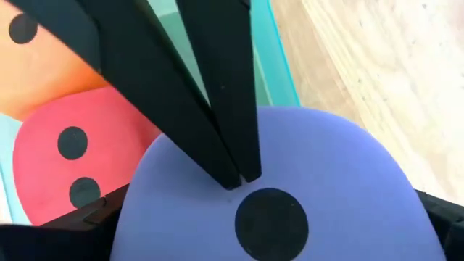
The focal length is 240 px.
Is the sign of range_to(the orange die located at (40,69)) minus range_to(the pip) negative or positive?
Positive
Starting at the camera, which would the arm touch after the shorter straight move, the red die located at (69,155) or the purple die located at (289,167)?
The purple die
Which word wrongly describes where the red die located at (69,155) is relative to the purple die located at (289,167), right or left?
Right
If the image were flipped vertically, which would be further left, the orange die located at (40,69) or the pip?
The orange die
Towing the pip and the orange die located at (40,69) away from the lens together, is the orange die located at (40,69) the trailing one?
No
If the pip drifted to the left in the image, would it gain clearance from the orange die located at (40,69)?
No
